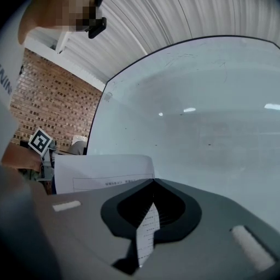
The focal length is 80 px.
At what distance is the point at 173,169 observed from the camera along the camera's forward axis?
0.161 metres

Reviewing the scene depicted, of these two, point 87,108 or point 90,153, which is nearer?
point 90,153

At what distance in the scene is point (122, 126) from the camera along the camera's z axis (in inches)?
12.43

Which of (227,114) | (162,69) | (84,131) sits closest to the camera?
(227,114)

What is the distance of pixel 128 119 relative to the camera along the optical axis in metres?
0.300

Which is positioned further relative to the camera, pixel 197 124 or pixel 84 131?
pixel 84 131

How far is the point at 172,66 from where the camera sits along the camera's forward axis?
229mm

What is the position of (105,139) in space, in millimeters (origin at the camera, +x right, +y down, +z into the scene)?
(-158, -4, 378)

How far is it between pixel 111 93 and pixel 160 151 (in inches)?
19.07

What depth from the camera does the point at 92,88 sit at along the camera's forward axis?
1604 millimetres

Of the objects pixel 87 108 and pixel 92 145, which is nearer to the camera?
pixel 92 145

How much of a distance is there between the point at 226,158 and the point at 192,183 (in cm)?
8.0

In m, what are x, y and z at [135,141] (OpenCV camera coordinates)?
(-0.013, 0.006, 0.251)

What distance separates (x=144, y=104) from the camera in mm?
268

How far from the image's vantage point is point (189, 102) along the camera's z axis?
166 mm

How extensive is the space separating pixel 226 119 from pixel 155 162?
0.183 m

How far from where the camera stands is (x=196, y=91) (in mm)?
160

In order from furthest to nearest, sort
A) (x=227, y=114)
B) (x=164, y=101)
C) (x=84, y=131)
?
(x=84, y=131) > (x=164, y=101) > (x=227, y=114)

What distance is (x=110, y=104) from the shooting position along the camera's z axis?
1.461 feet

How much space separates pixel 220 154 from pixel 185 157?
0.224 ft

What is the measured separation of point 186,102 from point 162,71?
7.48 inches

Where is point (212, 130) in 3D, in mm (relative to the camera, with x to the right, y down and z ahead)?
(141, -19, 124)

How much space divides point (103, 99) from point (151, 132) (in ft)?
1.647
